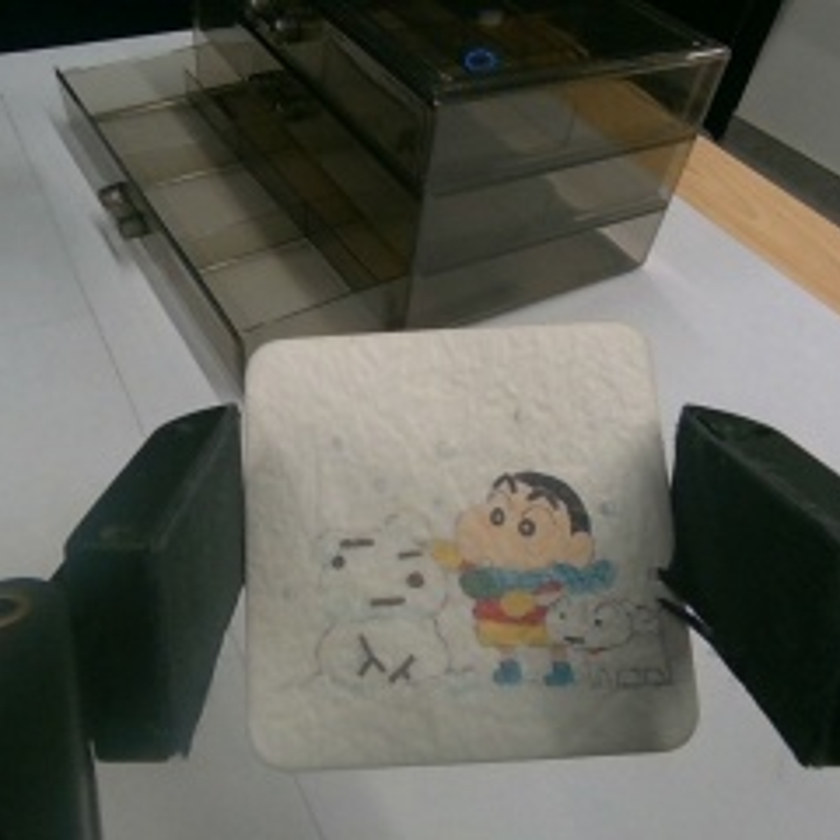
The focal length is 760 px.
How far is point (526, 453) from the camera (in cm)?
8.4
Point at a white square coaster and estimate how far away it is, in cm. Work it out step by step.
Position in the image: (467, 638)
Edge pixels: (456, 330), (474, 760)
Span in pixels = √((474 − 456)² + (760 − 330)²) = 430 px
Physical span ≈ 4.6 cm
Depth = focal length × physical span / span in pixels = 760 × 4.6 / 430 = 8.1 cm
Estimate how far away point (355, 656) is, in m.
0.080
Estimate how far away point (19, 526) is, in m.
0.239
